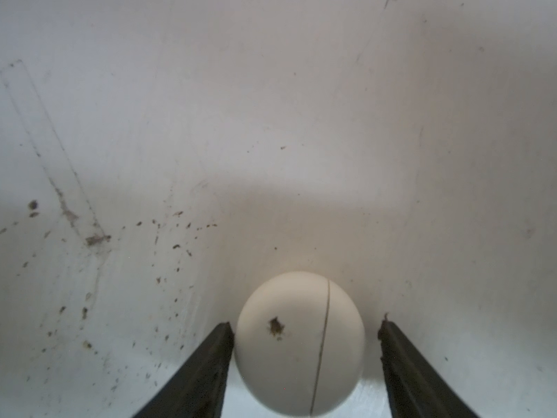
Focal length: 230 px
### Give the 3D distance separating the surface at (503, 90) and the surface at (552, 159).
3.3cm

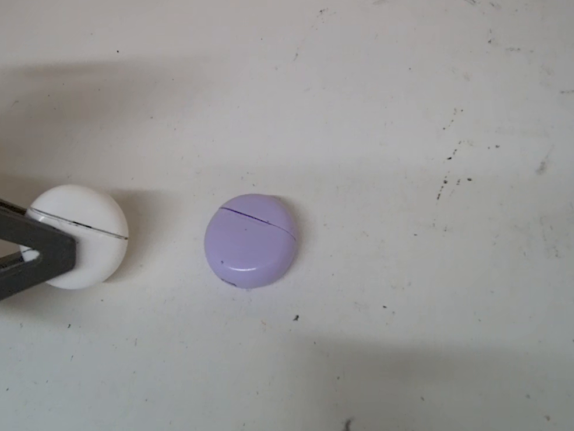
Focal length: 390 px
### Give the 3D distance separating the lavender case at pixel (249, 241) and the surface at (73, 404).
11.6cm

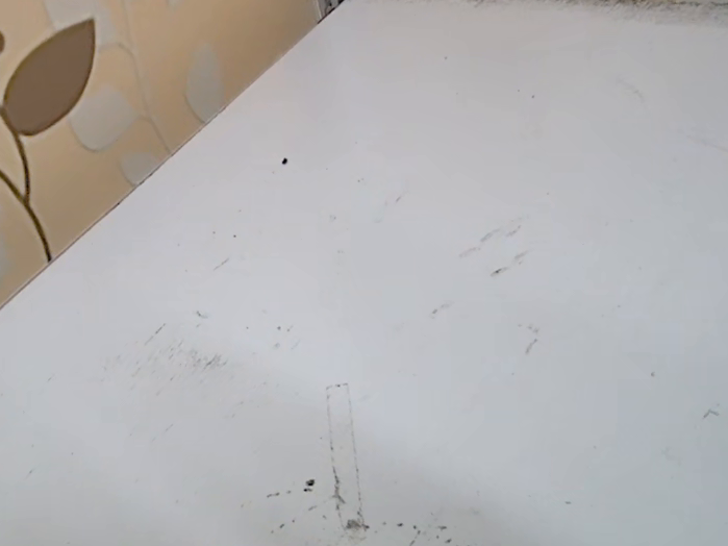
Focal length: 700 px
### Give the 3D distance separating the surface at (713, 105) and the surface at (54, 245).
50.5cm

